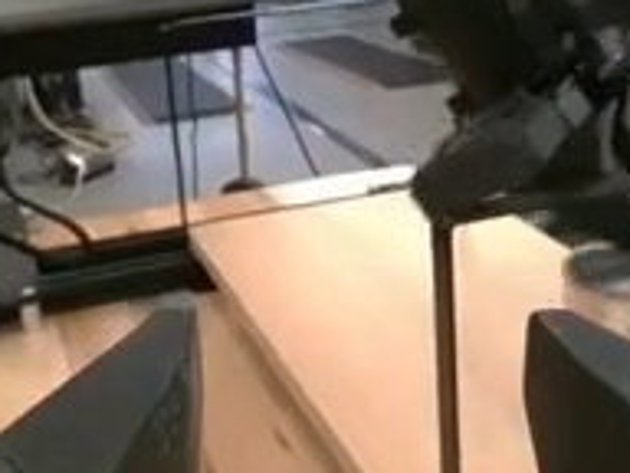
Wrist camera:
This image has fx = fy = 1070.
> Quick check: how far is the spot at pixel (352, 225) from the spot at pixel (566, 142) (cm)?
About 29.3 cm, straight-line.
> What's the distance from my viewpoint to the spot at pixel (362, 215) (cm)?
Estimated at 69.3 cm.
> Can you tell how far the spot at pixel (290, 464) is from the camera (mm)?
Around 515 mm.
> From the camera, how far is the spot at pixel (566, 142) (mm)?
399 mm, roughly.
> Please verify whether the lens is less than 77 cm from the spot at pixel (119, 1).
No.
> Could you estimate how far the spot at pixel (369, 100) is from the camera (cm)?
Depth: 377.1 cm.
